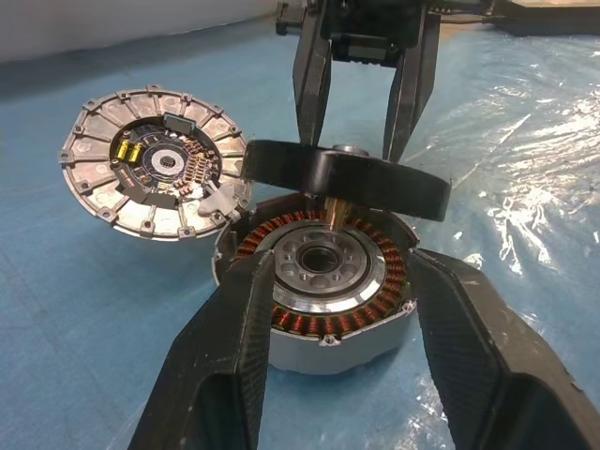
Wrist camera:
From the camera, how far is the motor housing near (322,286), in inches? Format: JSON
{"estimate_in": 6.2}
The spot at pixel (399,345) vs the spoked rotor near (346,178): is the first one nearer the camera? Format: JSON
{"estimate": false}
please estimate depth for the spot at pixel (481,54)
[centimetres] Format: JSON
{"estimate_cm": 55.1}
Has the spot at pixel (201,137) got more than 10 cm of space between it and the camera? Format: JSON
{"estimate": true}
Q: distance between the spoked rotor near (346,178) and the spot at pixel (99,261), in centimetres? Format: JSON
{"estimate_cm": 16.1}
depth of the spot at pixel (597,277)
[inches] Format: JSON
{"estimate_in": 7.6}
